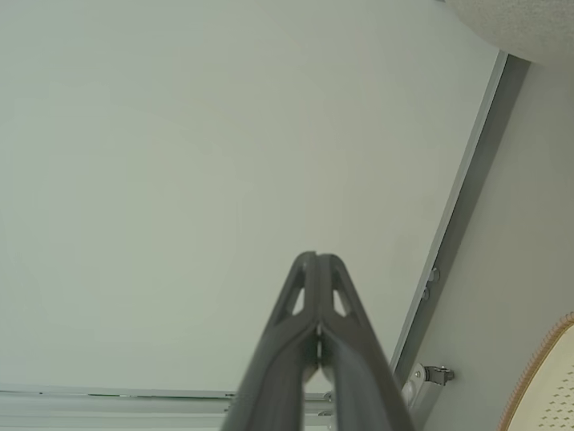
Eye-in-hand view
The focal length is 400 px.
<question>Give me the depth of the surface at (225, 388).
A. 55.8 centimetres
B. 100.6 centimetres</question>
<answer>B</answer>
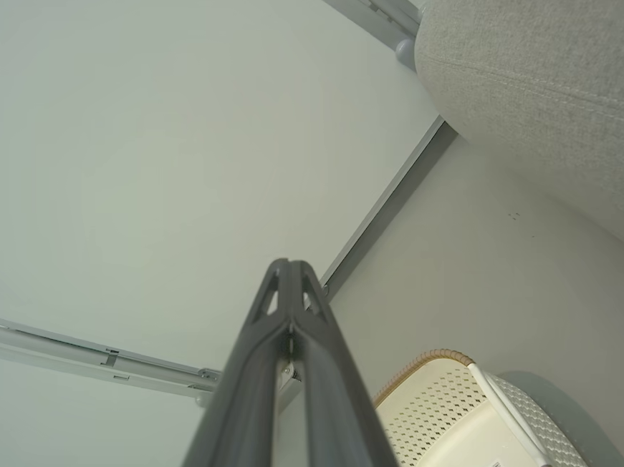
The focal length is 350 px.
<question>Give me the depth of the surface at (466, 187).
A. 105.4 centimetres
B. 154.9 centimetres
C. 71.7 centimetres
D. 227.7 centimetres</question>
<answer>C</answer>
